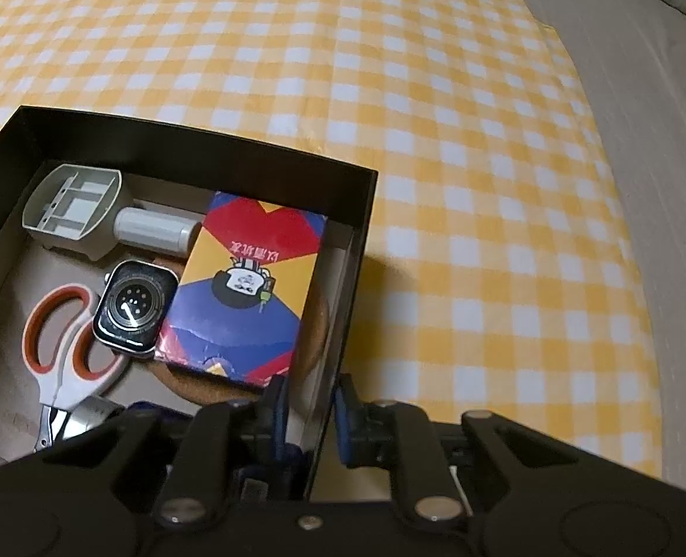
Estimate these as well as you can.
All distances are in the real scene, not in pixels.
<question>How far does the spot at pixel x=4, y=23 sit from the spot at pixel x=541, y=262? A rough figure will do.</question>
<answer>57 centimeters</answer>
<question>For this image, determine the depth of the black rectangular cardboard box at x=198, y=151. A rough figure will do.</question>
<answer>20 centimeters</answer>
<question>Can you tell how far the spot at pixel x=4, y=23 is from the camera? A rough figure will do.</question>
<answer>31 centimeters</answer>
